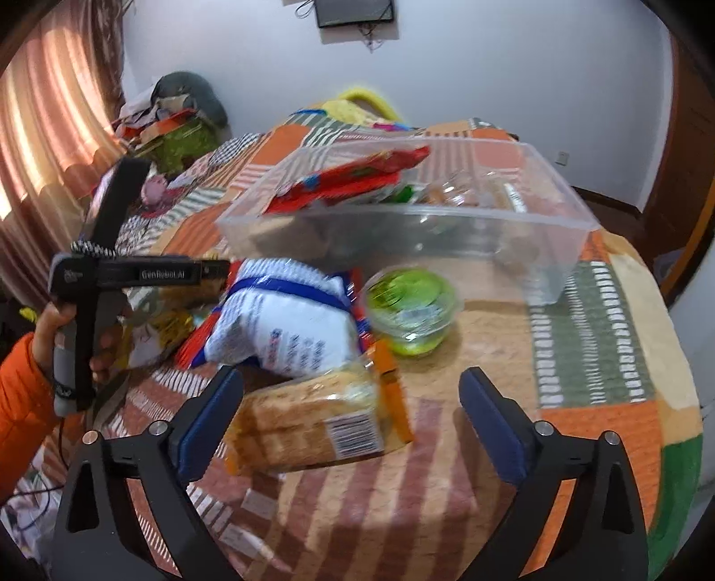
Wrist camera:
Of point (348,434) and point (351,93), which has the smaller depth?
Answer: point (348,434)
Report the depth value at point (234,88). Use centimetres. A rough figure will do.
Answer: 124 cm
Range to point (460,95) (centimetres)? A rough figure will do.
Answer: 110 cm
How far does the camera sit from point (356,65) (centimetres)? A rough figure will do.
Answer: 109 cm
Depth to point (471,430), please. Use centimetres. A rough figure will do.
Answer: 12 cm
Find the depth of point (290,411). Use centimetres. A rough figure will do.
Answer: 11 cm
